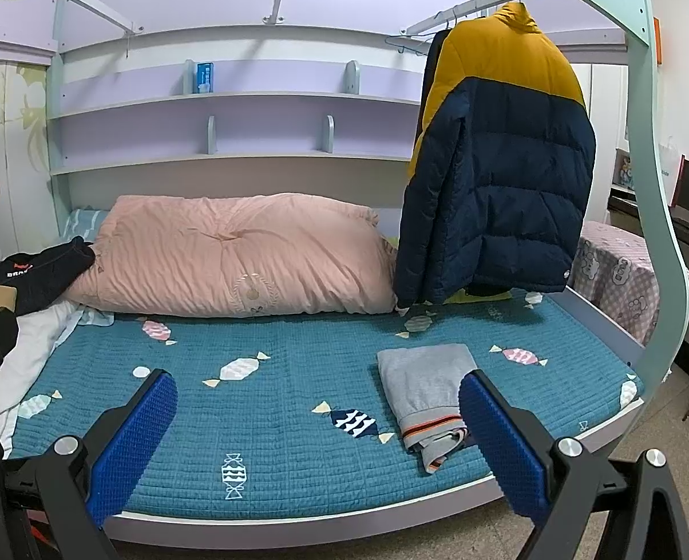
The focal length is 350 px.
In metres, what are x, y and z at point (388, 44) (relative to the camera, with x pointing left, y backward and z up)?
(-0.219, -1.321, 1.043)

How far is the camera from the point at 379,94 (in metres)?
1.387

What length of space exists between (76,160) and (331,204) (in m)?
1.167

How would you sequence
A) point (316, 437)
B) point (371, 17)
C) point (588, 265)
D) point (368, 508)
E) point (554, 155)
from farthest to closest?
point (371, 17)
point (588, 265)
point (554, 155)
point (316, 437)
point (368, 508)

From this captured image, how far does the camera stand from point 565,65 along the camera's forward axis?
69.7cm

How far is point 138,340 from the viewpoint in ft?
2.725

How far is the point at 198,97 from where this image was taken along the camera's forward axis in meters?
1.115

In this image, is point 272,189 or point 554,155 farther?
point 272,189

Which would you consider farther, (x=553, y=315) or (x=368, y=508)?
(x=553, y=315)

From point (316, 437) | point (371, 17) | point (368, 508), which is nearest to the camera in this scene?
point (368, 508)

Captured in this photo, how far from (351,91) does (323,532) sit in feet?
4.702

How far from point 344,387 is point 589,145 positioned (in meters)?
0.916

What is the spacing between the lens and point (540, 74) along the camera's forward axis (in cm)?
69.7

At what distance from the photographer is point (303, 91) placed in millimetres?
1217

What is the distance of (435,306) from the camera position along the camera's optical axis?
1119 millimetres

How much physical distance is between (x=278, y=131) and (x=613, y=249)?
1.358 metres

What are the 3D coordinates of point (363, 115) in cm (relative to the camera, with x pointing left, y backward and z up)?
(-9.0, -138.2, 68.9)

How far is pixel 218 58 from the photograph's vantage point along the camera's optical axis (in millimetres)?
1189

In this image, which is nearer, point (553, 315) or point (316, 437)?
point (316, 437)

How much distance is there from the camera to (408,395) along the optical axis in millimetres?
682

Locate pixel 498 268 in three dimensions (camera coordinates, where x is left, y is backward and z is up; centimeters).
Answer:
(-43.4, -92.8, 3.2)

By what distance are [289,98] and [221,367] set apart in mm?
1066

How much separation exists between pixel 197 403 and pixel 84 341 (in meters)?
0.425
